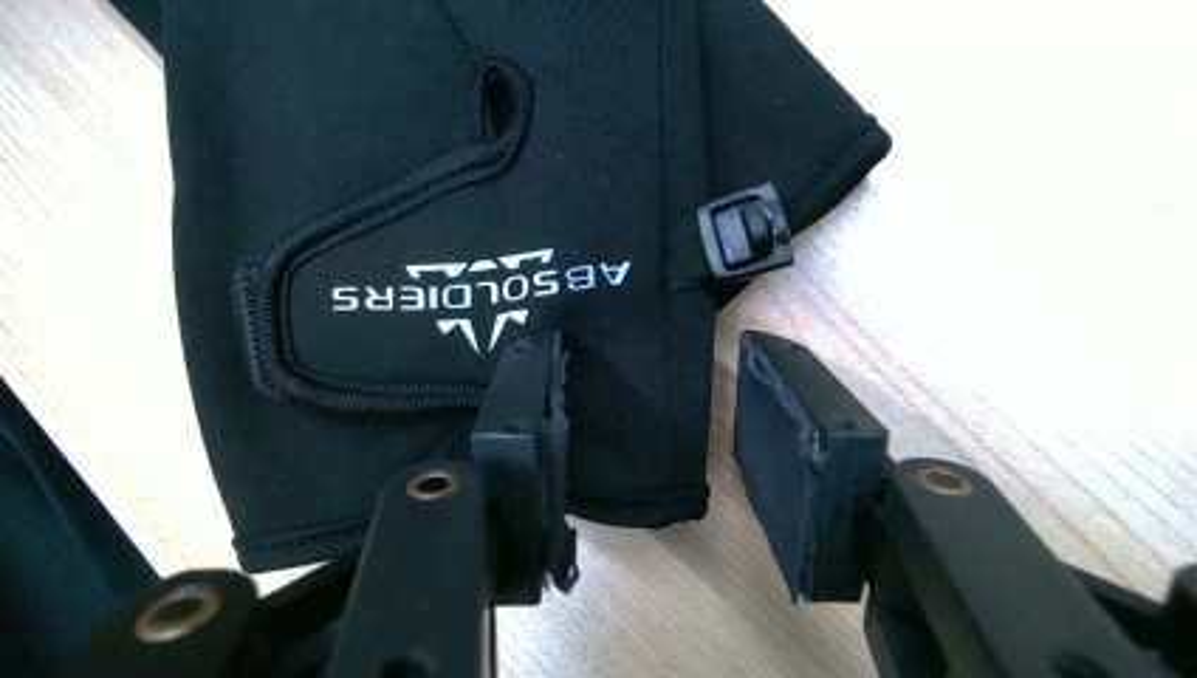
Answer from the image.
For my lab report, what is the width of the small black clip? [centimetres]
=> 1.3 centimeters
